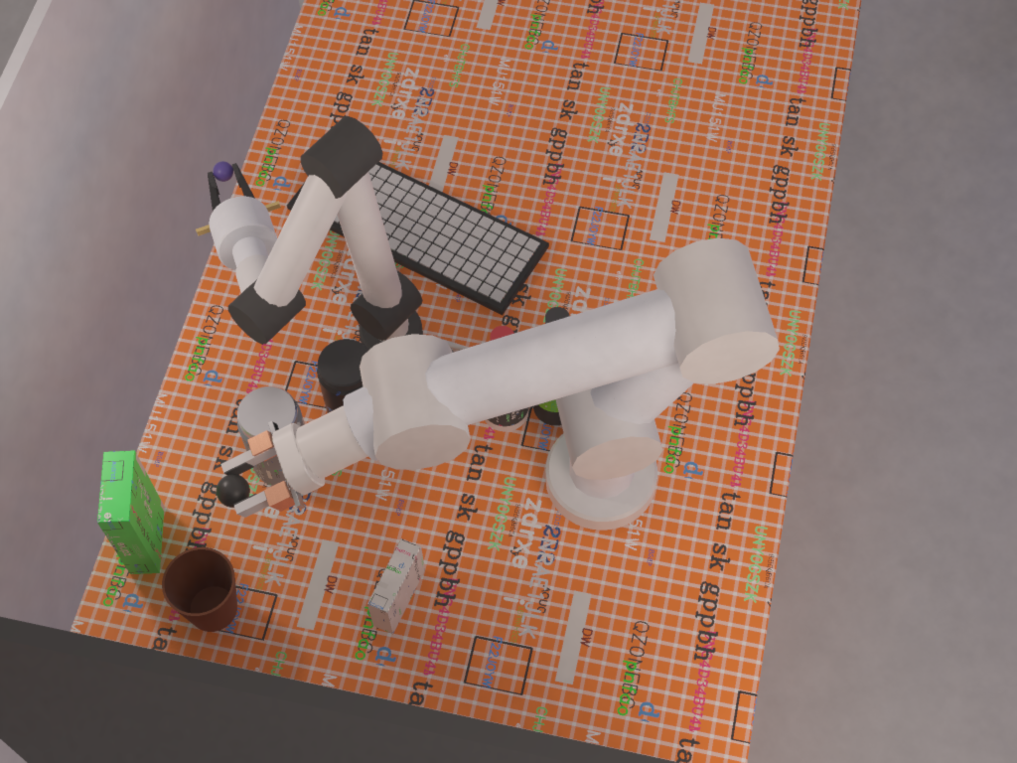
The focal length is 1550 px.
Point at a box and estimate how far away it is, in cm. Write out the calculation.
Location: (396, 586)
Endpoints: (376, 626), (416, 546)
Span in pixels = sqrt((416 - 376)^2 + (626 - 546)^2) = 89 px
True span: about 11.0 cm
Depth = focal length * true span / span in pixels = 1550 * 11.0 / 89 = 191.6 cm
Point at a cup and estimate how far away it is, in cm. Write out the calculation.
Location: (202, 588)
Endpoints: (199, 547), (199, 628)
Span in pixels = 628 - 547 = 81 px
True span: about 9.7 cm
Depth = focal length * true span / span in pixels = 1550 * 9.7 / 81 = 185.6 cm
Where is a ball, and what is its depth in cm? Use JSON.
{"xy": [232, 490], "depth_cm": 180.8}
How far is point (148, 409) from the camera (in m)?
2.826
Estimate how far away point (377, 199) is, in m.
2.208
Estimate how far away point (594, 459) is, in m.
1.809
